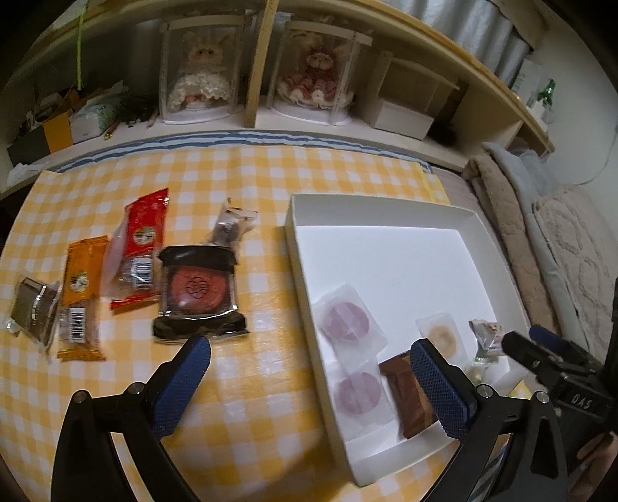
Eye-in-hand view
**how far is the point at (213,119) from the point at (326,120) in real life
Answer in mm.**
215

**Could you estimate how far the point at (389,156) is from the camera? Answer in mm.**
393

**Measure how far the point at (308,382) and the point at (482,441) are from each other. Answer in mm.**
173

**What is the distance between the camera and the point at (511,264)? Answer in mm.**
399

**How far off is the point at (482,441) from whoever took this picture? Answer in mm.**
43

**What's the straight distance from the point at (511,264) over to the point at (389,156)? Answer in mm.**
353

**From this vantage point, how far off is the point at (308,382)? Answer in mm.**
202

**Is the point at (150,232) set back farther from the camera than the point at (213,119)? True or false?**
false

